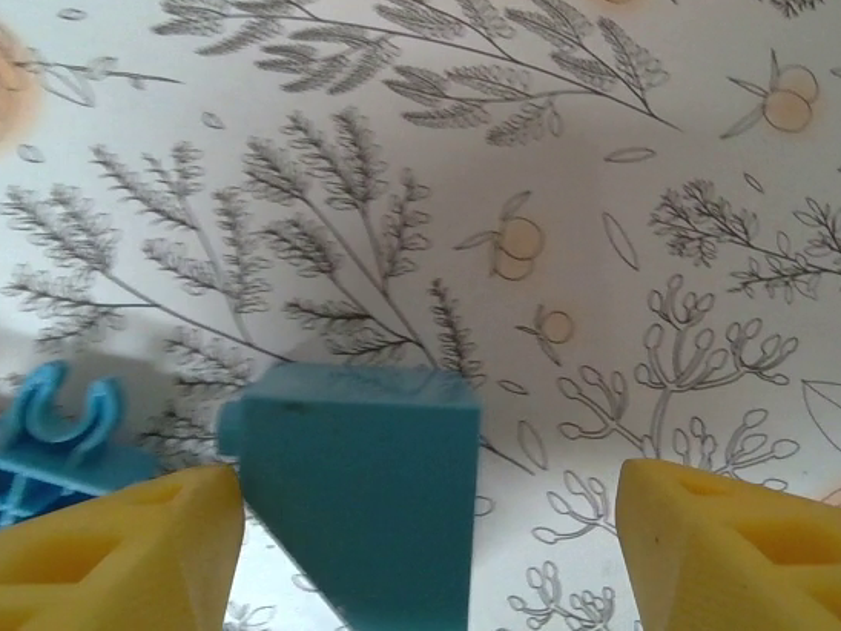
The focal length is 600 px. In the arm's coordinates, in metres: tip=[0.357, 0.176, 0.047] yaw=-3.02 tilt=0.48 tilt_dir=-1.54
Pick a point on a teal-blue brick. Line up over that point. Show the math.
Teal-blue brick: at (366, 484)
Going straight down, the gripper lands at: (430, 489)
Gap right in the image ≈ -0.010 m
Gap up in the image ≈ 0.001 m
Image right, in the arm's axes = (cos(yaw), sin(yaw)) = (cos(-3.02), sin(-3.02)) = (-0.993, -0.121)
Image up, in the arm's axes = (-sin(yaw), cos(yaw)) = (0.121, -0.993)
Move = gap right × image right + gap up × image up = -0.010 × (-0.993, -0.121) + 0.001 × (0.121, -0.993) = (0.010, 0.000) m
New position = tip + move = (0.357, 0.176) + (0.010, 0.000) = (0.367, 0.176) m
Length of the move = √(0.010² + 0.000²) = 0.010 m
Lined up to begin with (within 0.02 m)? 0.010 < 0.02, so yes
